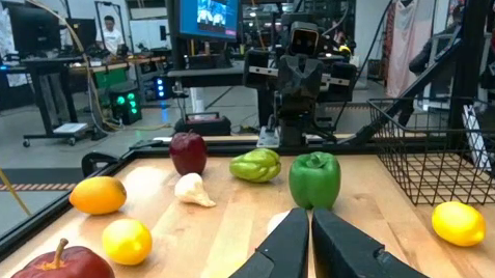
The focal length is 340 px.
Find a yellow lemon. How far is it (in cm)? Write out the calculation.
Pixel: (127, 235)
Edges: (102, 242), (152, 242)
Size in pixels = 152 - 102 = 50 px
True size ≈ 5.7 cm
Depth = focal length × true size / size in pixels = 340 × 5.7 / 50 = 38.8 cm
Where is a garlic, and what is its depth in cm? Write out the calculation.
Pixel: (189, 189)
Edges: (180, 200), (204, 188)
Size in pixels = √((204 - 180)² + (200 - 188)²) = 27 px
True size ≈ 4.3 cm
Depth = focal length × true size / size in pixels = 340 × 4.3 / 27 = 54.1 cm
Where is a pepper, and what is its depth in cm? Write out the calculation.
Pixel: (315, 167)
Edges: (290, 180), (339, 180)
Size in pixels = 339 - 290 = 49 px
True size ≈ 7.2 cm
Depth = focal length × true size / size in pixels = 340 × 7.2 / 49 = 50.0 cm
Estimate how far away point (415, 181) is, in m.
0.60
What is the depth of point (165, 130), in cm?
471.6
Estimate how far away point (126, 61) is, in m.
4.71
